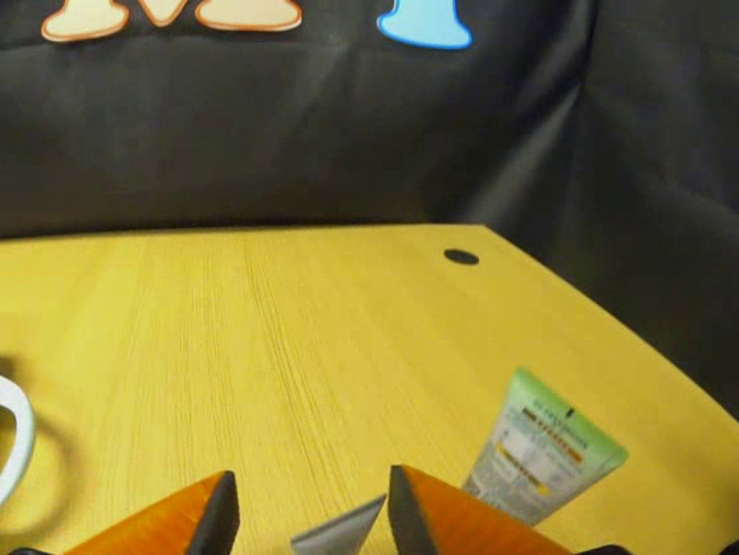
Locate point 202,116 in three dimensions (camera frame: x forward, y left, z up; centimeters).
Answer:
(51.6, 22.4, 25.7)

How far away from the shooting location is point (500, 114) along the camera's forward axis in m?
0.685

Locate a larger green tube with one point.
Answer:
(541, 456)

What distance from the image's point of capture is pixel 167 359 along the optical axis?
0.333m

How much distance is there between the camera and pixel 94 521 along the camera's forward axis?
175 millimetres

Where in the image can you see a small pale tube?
[335, 553]

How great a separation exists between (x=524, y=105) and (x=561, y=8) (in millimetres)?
251

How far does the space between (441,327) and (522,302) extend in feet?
0.484

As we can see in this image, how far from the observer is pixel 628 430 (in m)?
0.317

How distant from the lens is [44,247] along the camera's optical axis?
0.484 metres

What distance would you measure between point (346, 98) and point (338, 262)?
0.278 metres

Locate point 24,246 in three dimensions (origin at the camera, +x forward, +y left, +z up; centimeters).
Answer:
(47.8, 50.8, 6.0)

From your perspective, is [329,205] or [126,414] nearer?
[126,414]

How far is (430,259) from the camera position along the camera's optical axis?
1.994 feet

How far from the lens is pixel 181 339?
0.362 metres

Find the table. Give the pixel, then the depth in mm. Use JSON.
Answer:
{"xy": [266, 340], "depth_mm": 382}

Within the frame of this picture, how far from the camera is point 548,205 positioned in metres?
0.827

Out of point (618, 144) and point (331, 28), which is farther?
point (618, 144)

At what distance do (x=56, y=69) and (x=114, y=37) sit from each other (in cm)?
9.3

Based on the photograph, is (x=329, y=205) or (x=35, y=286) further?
(x=329, y=205)
